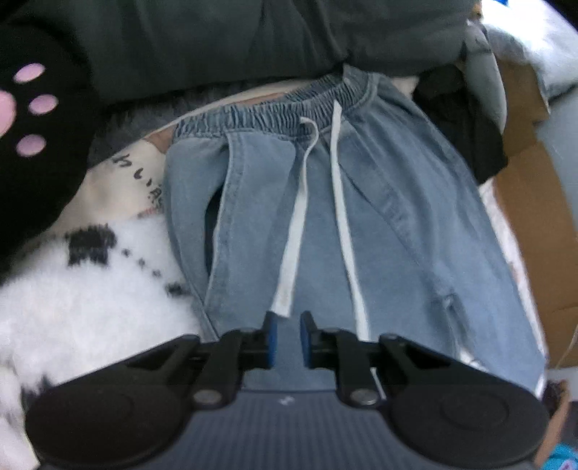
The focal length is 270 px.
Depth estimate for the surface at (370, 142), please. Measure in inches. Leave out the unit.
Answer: 11.4
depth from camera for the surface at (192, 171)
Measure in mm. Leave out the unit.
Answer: 168
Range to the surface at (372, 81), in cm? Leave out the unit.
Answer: 32.0
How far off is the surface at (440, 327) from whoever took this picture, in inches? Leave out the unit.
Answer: 9.7
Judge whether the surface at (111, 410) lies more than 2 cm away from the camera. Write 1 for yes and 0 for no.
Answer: 1
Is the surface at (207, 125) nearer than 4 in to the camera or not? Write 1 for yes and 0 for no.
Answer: 0
